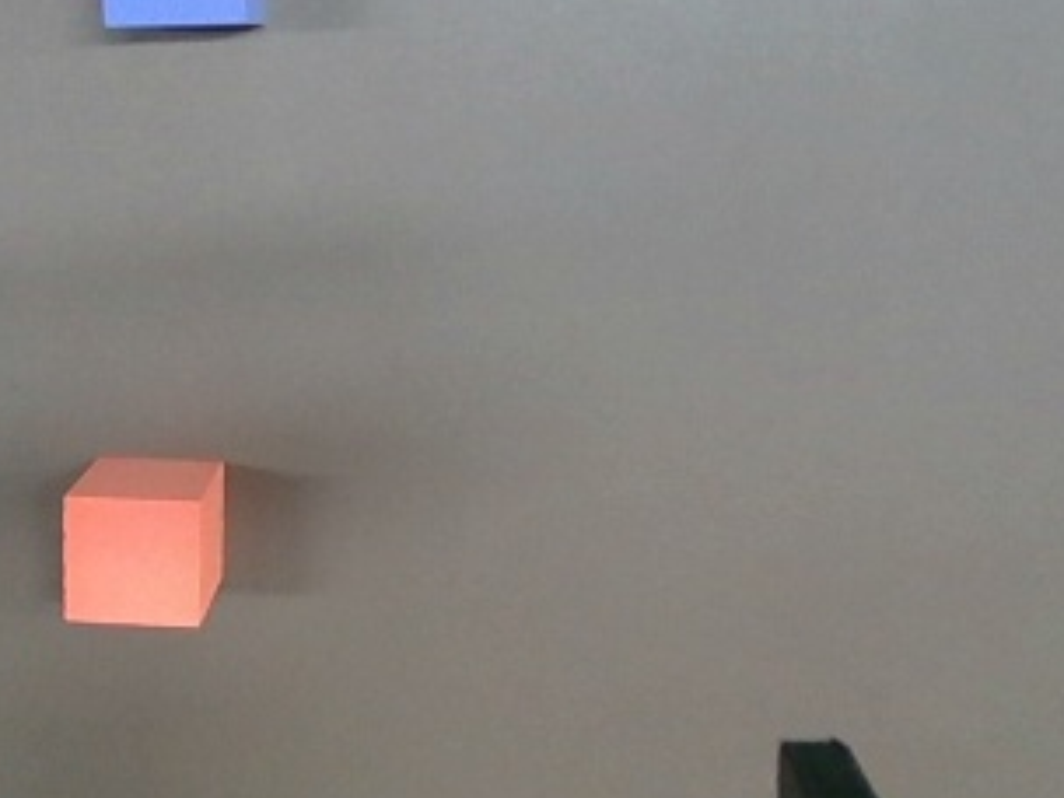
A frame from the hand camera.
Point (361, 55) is 0 cm above the table.
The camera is 63 cm above the table.
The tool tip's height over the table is 48 cm.
